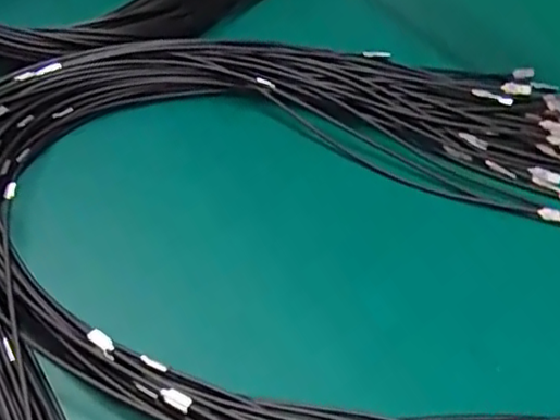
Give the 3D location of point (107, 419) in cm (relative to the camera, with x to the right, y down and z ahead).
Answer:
(-9.4, 11.3, 38.1)

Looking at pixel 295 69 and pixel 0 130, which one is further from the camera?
pixel 295 69

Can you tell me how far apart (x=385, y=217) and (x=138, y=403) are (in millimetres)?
299

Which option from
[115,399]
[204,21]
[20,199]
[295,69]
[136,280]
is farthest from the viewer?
[204,21]

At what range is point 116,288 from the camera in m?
0.521

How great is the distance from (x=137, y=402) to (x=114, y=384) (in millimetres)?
16

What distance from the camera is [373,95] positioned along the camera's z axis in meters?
0.584

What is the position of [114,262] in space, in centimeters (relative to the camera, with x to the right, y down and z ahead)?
(-12.3, 3.9, 51.9)

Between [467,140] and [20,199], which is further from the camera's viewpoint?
[467,140]

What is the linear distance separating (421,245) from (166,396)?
1.053ft

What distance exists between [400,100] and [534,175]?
0.118 m

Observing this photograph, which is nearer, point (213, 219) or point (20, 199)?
point (20, 199)

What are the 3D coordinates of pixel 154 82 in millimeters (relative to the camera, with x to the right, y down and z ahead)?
(-102, -104, 562)

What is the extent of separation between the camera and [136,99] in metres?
0.558

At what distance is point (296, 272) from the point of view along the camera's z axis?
0.597 m

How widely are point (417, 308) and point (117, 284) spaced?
27.8 centimetres

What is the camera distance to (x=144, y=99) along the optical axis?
22.10 inches

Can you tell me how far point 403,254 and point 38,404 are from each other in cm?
35.7

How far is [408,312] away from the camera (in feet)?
2.125

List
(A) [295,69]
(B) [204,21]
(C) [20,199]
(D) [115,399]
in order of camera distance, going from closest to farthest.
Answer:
1. (D) [115,399]
2. (C) [20,199]
3. (A) [295,69]
4. (B) [204,21]

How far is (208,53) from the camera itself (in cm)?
56.9

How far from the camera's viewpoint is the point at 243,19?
26.26 inches

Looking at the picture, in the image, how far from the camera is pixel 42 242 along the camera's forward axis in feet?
1.593
